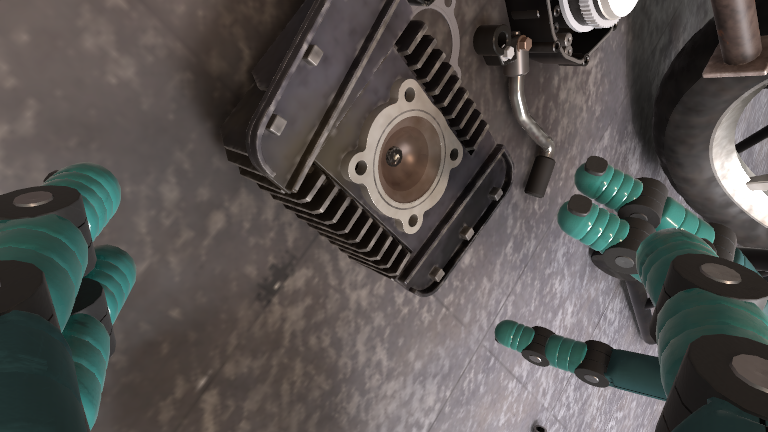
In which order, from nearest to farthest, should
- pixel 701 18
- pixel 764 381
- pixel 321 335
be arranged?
pixel 764 381, pixel 321 335, pixel 701 18

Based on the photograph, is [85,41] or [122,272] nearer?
[122,272]

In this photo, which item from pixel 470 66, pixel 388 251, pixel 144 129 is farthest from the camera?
pixel 470 66

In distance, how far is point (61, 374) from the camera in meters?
0.060

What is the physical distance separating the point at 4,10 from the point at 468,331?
0.489 metres

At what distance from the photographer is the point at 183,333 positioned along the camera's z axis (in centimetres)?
32.9

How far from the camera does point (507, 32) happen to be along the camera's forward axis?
43.9 cm

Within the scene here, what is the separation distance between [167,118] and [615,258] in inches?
9.86

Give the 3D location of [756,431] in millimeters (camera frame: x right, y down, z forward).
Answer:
(49, 28, 64)

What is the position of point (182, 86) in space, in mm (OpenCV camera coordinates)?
(-120, -77, 290)

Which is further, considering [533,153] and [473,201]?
[533,153]

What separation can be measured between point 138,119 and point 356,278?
215 millimetres

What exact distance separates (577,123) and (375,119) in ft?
1.350

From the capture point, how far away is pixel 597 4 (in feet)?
1.451

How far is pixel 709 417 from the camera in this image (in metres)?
0.068

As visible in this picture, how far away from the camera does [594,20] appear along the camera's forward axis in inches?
17.90

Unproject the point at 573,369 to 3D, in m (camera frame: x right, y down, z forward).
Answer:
(0.113, 0.092, 0.292)

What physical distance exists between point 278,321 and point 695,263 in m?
0.318

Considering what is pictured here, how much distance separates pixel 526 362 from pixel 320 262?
1.363 feet

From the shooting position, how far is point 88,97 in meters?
0.260

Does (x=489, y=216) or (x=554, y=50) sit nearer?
(x=489, y=216)

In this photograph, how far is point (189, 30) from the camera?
0.285 meters

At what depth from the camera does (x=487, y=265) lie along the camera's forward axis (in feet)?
1.820
